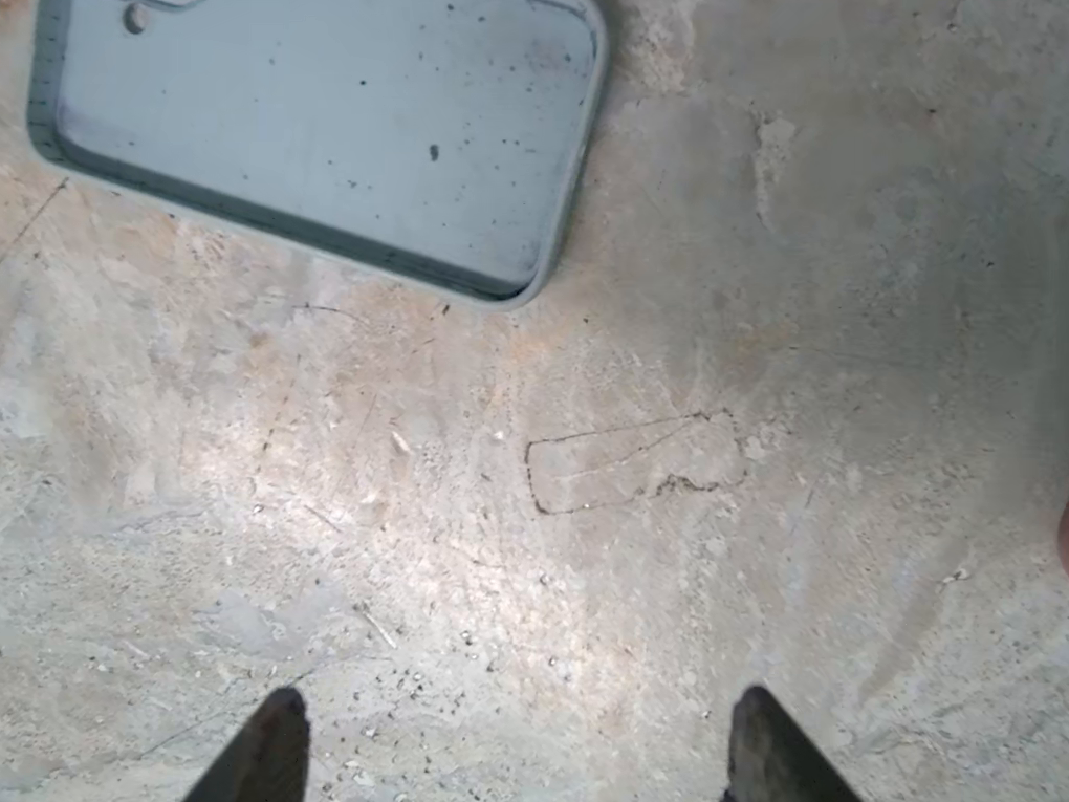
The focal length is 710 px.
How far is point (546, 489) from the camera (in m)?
0.185
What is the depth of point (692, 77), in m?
0.170
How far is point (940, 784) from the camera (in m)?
0.174
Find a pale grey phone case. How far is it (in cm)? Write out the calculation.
Location: (349, 91)
Edge pixels: (37, 19), (582, 156)
Size in the image = √((582 - 37)² + (156 - 19)²) = 562 px
Physical size ≈ 15.4 cm
Depth = focal length · physical size / size in the image = 710 · 15.4 / 562 = 19.5 cm
